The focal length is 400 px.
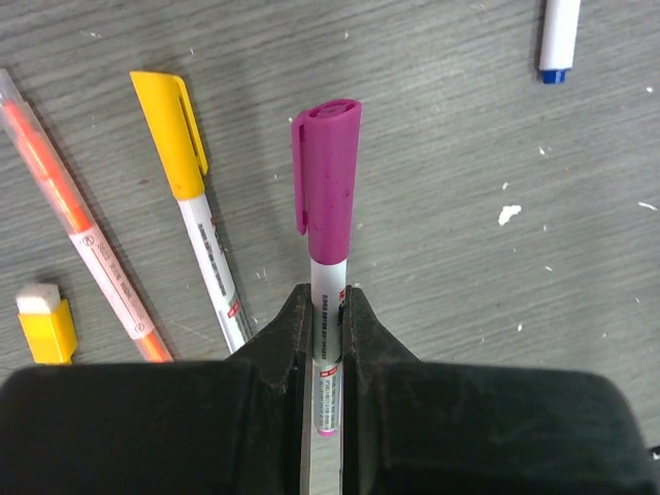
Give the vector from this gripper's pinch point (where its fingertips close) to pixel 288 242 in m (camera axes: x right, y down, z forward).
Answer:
(-0.015, -0.020, 0.012)

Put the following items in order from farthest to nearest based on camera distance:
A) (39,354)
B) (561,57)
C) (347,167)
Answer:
1. (39,354)
2. (561,57)
3. (347,167)

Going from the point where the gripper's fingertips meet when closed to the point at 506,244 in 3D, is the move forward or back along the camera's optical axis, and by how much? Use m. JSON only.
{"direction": "forward", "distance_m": 0.025}

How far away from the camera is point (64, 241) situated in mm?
150

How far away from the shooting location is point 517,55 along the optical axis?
14.1 centimetres

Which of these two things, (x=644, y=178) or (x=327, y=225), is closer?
(x=327, y=225)

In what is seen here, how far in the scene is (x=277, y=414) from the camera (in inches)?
1.92

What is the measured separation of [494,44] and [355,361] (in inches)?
4.78

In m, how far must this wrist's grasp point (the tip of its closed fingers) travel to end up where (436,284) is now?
0.058

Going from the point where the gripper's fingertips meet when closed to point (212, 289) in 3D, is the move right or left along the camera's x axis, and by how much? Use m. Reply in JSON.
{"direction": "left", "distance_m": 0.043}

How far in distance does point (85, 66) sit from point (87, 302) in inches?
3.53

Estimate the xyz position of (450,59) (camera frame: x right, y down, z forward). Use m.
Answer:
(0.042, -0.066, 0.139)

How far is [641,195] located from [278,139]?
0.156 m

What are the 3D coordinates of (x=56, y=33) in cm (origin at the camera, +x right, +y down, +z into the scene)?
(-8.4, -6.6, 12.2)

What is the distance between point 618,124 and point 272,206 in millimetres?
139

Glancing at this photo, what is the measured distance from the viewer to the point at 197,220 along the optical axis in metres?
0.143

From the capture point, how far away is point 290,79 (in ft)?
0.445

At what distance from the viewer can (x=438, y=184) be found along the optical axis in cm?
15.9

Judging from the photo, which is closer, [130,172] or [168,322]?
[130,172]

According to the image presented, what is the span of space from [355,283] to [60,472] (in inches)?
5.81

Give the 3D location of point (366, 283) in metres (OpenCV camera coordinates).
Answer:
(0.016, 0.014, 0.174)

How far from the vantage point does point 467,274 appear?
17.9cm

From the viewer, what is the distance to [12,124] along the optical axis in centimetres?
12.5

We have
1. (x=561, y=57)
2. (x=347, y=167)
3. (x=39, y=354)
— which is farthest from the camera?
(x=39, y=354)

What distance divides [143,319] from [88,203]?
1.93 inches

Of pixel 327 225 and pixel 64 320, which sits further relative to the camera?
pixel 64 320

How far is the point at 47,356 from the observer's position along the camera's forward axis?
0.517 feet
